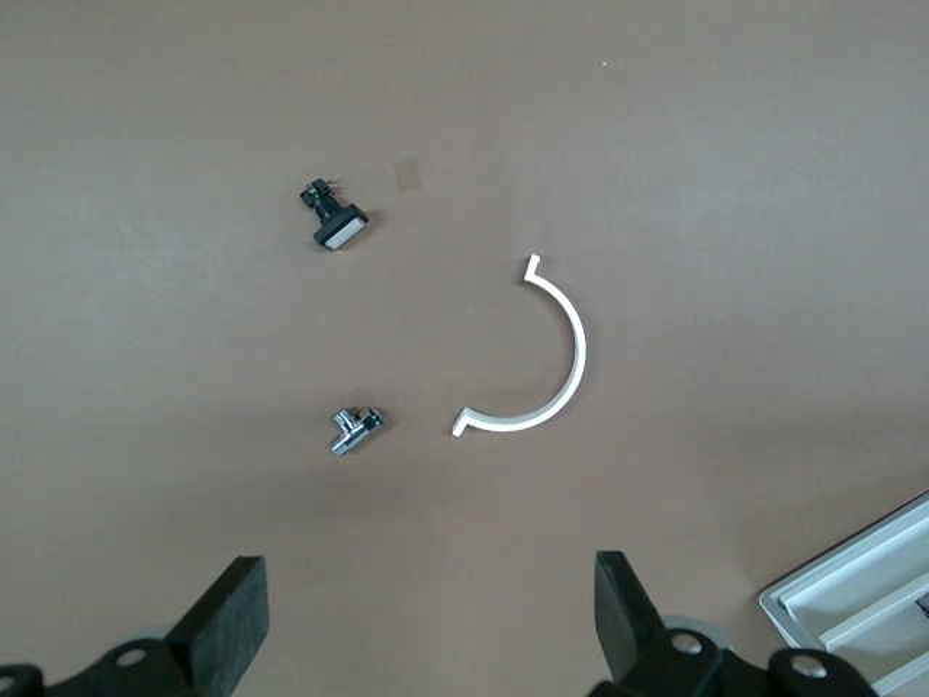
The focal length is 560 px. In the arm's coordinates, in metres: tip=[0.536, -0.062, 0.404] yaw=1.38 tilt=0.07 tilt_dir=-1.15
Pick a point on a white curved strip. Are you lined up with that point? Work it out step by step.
White curved strip: pixel (469, 417)
Where the gripper would land: (481, 364)
Error right in the picture: about -0.012 m
Error up in the picture: about -0.051 m
Picture right, in the arm's axes = (cos(yaw), sin(yaw)) = (cos(1.38), sin(1.38)) = (0.190, 0.982)
Picture up, in the arm's axes = (-sin(yaw), cos(yaw)) = (-0.982, 0.190)
Move = error right * picture right + error up * picture up = -0.012 * (0.190, 0.982) + (-0.051) * (-0.982, 0.190) = (0.048, -0.021) m
New position = tip + move = (0.536, -0.062) + (0.048, -0.021) = (0.584, -0.083) m
Distance to move = sqrt(0.048^2 + (-0.021)^2) = 0.052 m
Lined up (within 0.02 m)? 0.052 >= 0.02, so no
